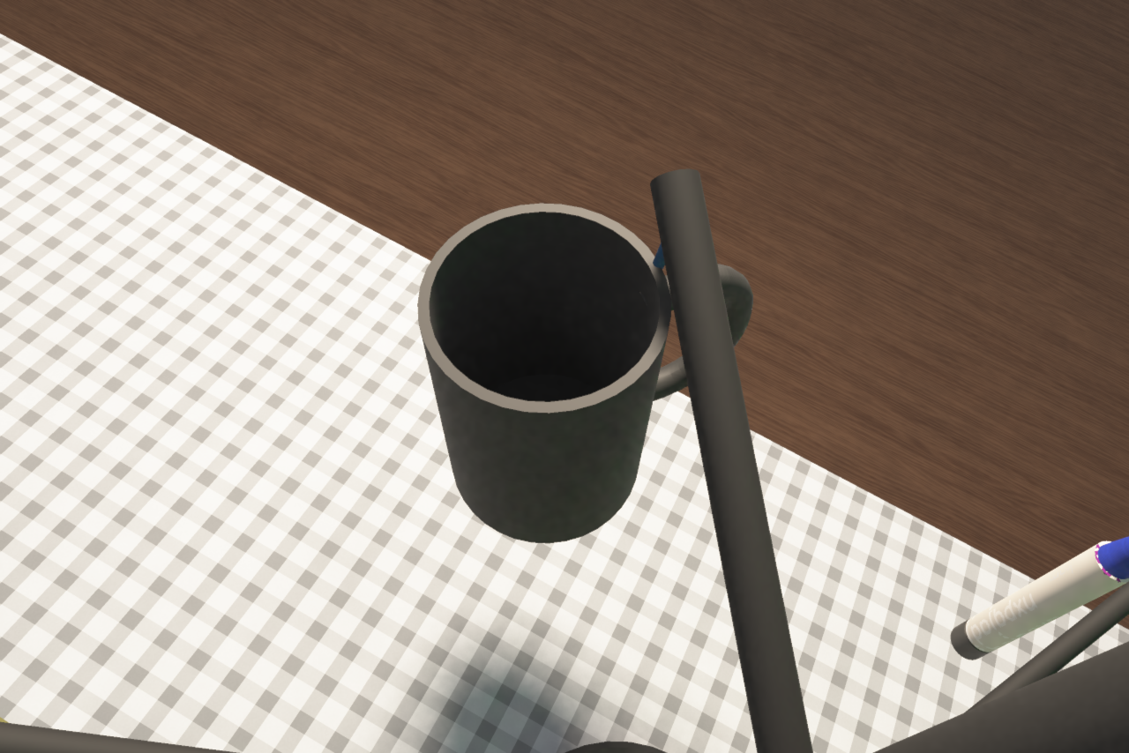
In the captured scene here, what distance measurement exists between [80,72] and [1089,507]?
2.04m

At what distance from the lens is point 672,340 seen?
1.61 metres

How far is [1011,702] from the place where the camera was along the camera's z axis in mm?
128

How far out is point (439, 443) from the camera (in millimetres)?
435

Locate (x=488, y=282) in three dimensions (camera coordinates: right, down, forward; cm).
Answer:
(-2.3, -2.8, 26.4)

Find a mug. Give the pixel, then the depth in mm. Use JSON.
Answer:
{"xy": [550, 341], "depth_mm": 303}

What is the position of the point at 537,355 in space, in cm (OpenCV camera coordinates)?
(-0.9, -0.7, 31.1)

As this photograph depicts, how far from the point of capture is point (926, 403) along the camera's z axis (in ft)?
5.42

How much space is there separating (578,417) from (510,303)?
73mm

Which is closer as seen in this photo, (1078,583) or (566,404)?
(566,404)

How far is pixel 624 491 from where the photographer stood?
0.945 ft

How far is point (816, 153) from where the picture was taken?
6.578 feet

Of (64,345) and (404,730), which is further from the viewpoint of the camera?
(64,345)

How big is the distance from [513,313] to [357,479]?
0.17m

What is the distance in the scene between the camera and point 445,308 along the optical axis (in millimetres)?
251

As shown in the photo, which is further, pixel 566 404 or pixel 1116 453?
pixel 1116 453

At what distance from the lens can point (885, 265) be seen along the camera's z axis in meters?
1.84

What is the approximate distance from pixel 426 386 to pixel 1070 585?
0.29 meters
